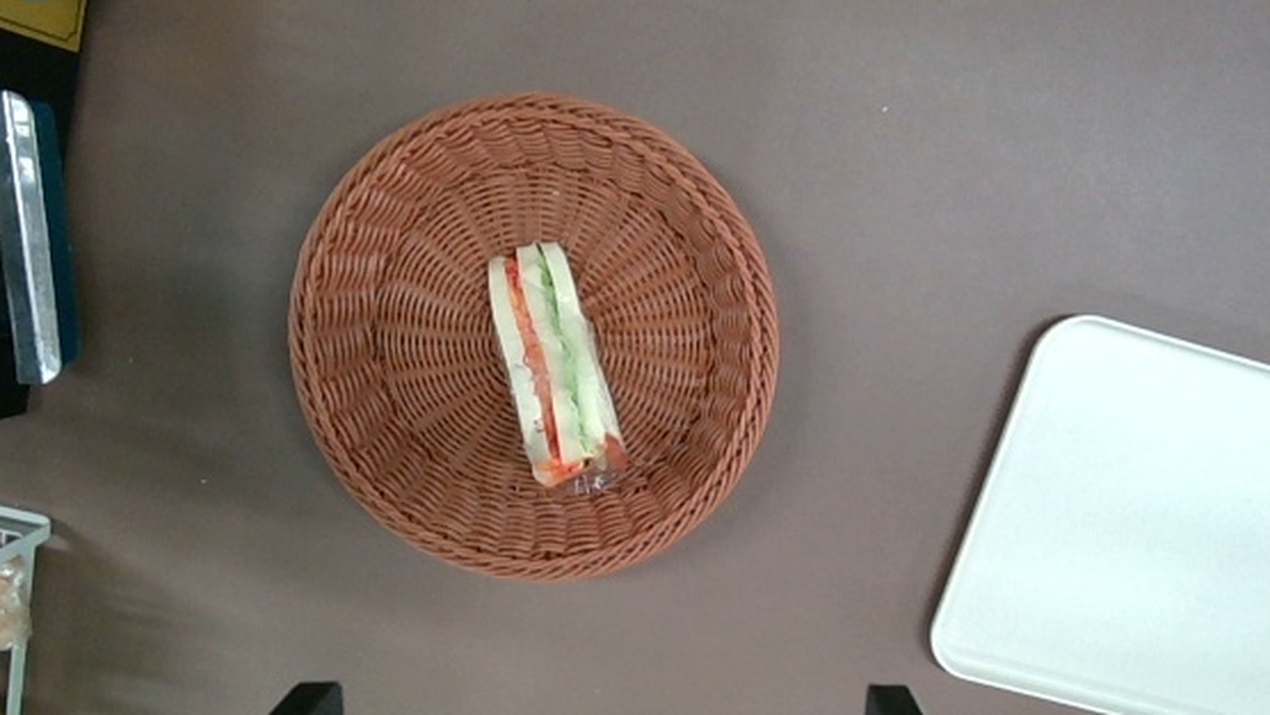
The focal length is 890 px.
For a product photo, which of the sandwich at (558, 380) or the round reddish-brown basket at (394, 357) would fit in the smaller light tent?

the sandwich

If this image were split down the middle into two tiles, which tile would hold the part of the round reddish-brown basket at (394, 357), right or left?

left

Should I tell someone to clear more table space for the sandwich at (558, 380) than for the round reddish-brown basket at (394, 357)?

no

As a diptych made by cutting this image in two, which panel omits the part of the round reddish-brown basket at (394, 357), right or left?

right

